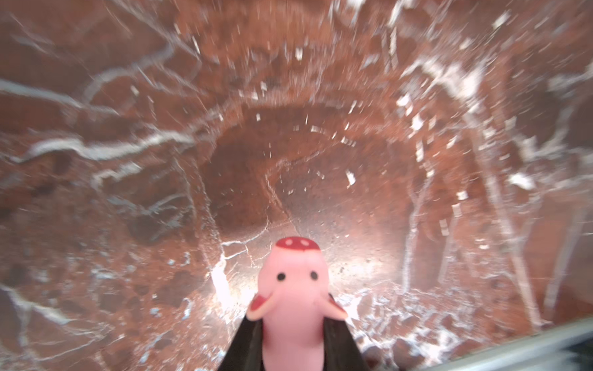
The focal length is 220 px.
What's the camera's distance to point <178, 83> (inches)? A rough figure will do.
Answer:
Close to 7 inches.
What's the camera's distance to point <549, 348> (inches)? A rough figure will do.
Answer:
Close to 10 inches.
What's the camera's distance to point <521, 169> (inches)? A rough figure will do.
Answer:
Close to 9 inches.
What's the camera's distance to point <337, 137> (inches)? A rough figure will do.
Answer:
Close to 8 inches.
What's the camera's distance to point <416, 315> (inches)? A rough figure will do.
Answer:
Close to 9 inches.
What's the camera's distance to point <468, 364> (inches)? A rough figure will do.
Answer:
Close to 9 inches.
